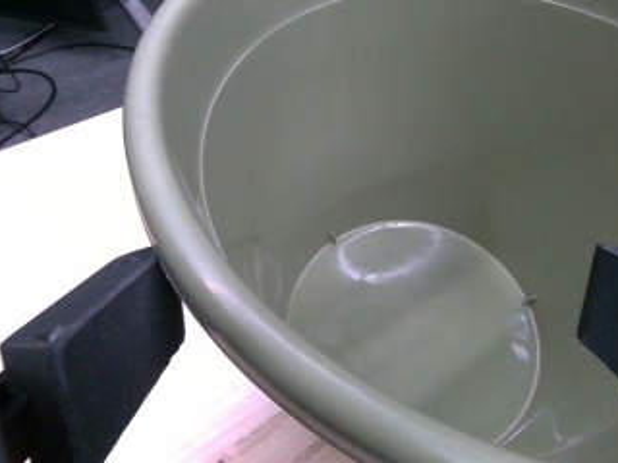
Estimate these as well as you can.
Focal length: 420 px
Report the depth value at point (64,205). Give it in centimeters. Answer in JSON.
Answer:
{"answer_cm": 34.0}
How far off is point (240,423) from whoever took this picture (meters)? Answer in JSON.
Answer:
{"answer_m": 0.244}
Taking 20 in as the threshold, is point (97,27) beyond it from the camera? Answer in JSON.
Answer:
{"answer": true}
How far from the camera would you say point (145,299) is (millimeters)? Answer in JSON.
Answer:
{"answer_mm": 75}
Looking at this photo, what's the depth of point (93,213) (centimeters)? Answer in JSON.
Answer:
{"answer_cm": 33.4}
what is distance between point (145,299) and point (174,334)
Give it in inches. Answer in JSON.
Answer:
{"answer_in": 0.5}
